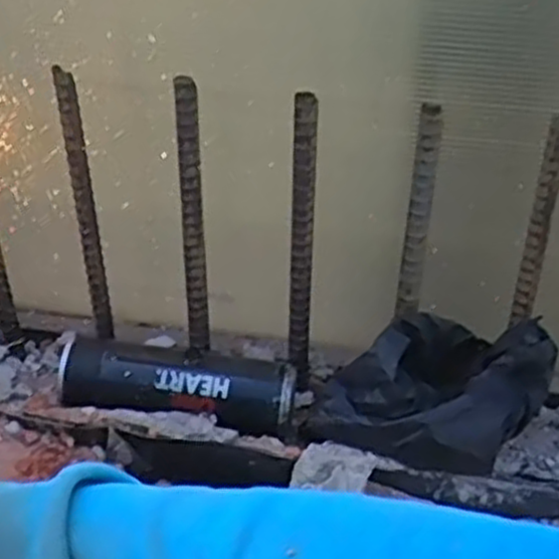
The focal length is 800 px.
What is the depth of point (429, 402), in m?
0.684
